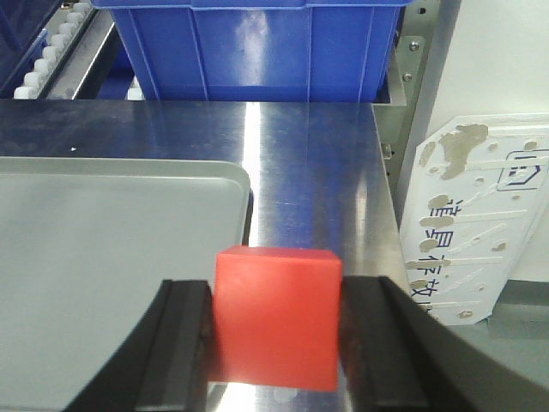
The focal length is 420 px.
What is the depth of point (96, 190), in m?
0.430
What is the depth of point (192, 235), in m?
0.382
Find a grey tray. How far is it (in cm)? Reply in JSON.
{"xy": [96, 229], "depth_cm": 39.0}
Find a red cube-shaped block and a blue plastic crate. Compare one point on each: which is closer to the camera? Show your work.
Red cube-shaped block: at (275, 293), depth ~ 10.5 cm
Blue plastic crate: at (262, 51), depth ~ 51.8 cm
Compare the depths: 10.5 < 51.8
Answer: red cube-shaped block
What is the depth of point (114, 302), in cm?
33.3
